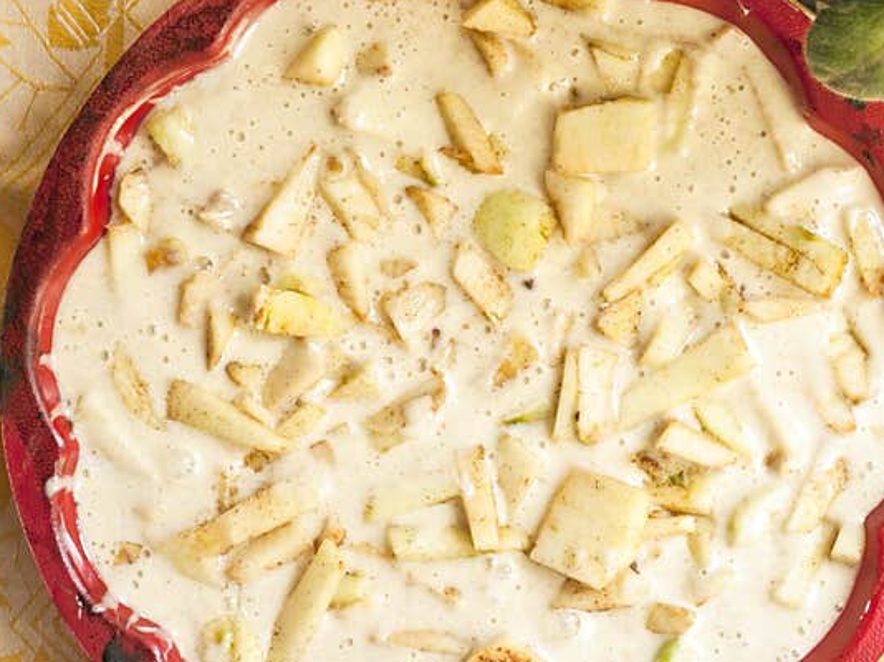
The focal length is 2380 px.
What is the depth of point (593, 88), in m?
0.660
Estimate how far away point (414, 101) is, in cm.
65.7
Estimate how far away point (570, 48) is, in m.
0.659
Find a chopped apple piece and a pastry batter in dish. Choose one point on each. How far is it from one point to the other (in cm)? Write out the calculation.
Chopped apple piece: at (250, 518), depth: about 66.1 cm
Pastry batter in dish: at (482, 373), depth: about 66.5 cm
Gap across the image: about 7.6 cm
Depth gap = 66.5 - 66.1 = 0.4 cm
Total distance = sqrt(gap across the image^2 + depth gap^2) = sqrt(7.6^2 + 0.4^2) = 7.6 cm
